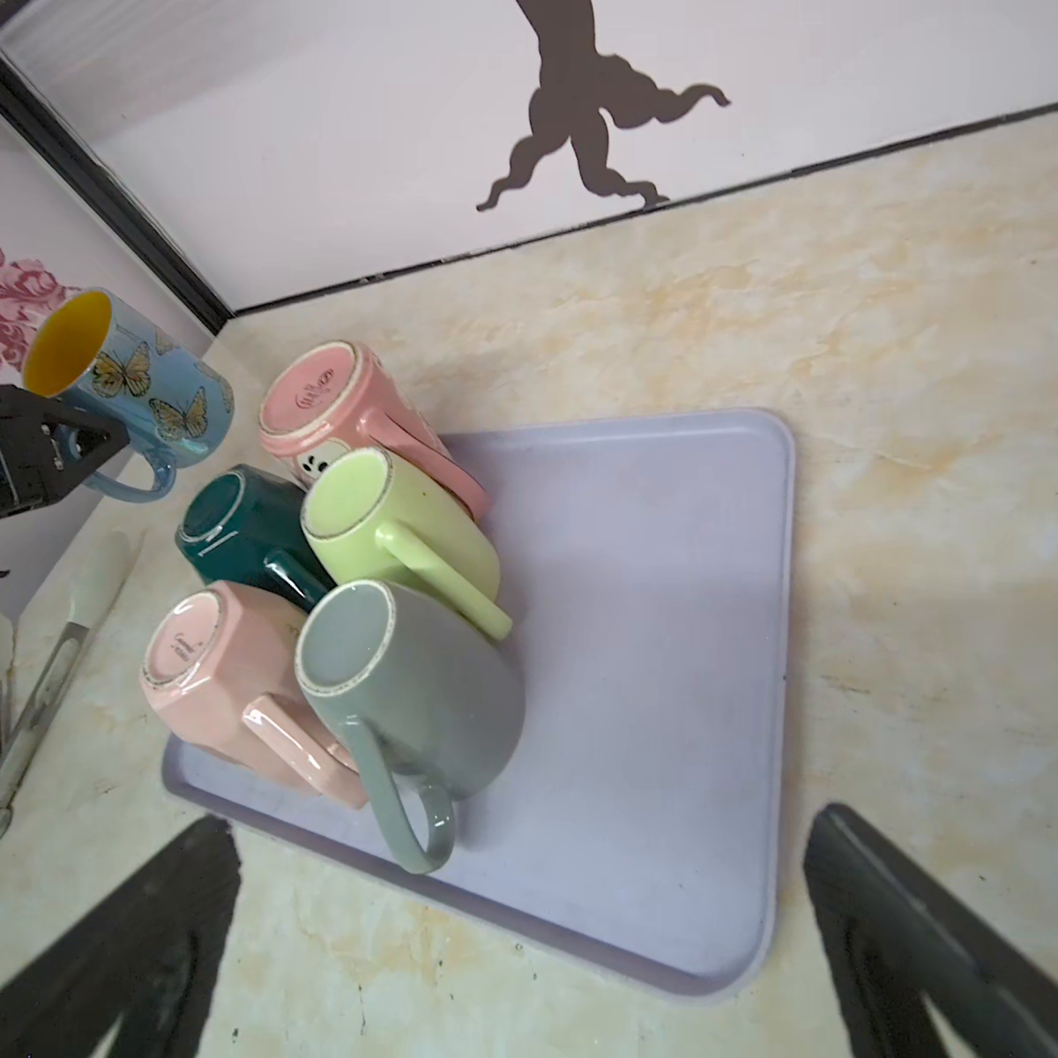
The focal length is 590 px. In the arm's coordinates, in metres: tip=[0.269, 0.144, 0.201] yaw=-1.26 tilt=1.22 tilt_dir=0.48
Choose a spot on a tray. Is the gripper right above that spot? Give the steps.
Tray: pixel (659, 596)
Going straight down, the gripper lands at: (730, 975)
Gap right in the picture ≈ -0.004 m
Gap up in the picture ≈ 0.157 m
Picture right, in the arm's axes = (cos(yaw), sin(yaw)) = (cos(-1.26), sin(-1.26)) = (0.306, -0.952)
Picture up, in the arm's axes = (-sin(yaw), cos(yaw)) = (0.952, 0.306)
Move = gap right × picture right + gap up × picture up = -0.004 × (0.306, -0.952) + 0.157 × (0.952, 0.306) = (0.148, 0.052) m
New position = tip + move = (0.269, 0.144) + (0.148, 0.052) = (0.417, 0.196) m
Length of the move = √(0.148² + 0.052²) = 0.157 m
Lined up (within 0.02 m)? 0.157 ≥ 0.02, so no
